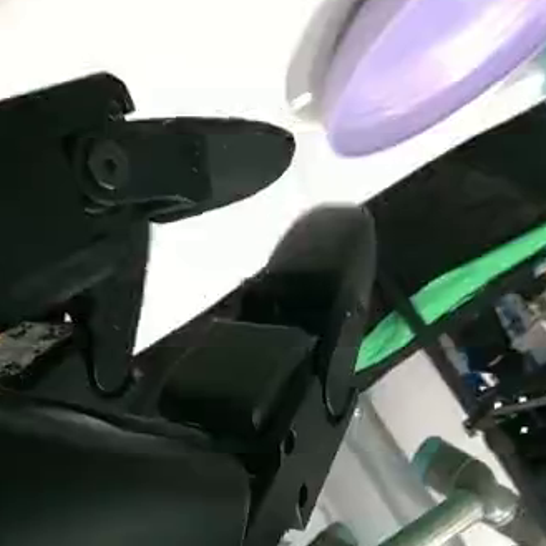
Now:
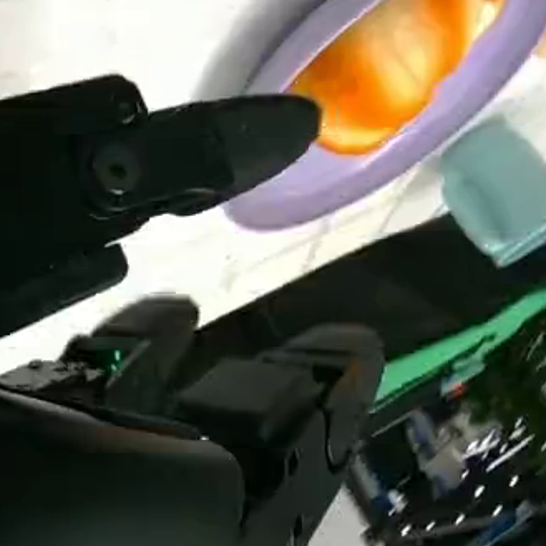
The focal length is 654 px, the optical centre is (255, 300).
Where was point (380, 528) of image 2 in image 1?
[480, 415]
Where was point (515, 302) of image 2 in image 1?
out of view
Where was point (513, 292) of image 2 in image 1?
out of view
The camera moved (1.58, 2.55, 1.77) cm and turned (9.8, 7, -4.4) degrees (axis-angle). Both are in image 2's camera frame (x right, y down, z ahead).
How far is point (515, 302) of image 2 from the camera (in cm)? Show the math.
Same point in image 1: out of view, so can't triangulate
Depth ~ 96.4 cm
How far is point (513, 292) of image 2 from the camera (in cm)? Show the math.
Same point in image 1: out of view, so can't triangulate
Depth ~ 95.9 cm
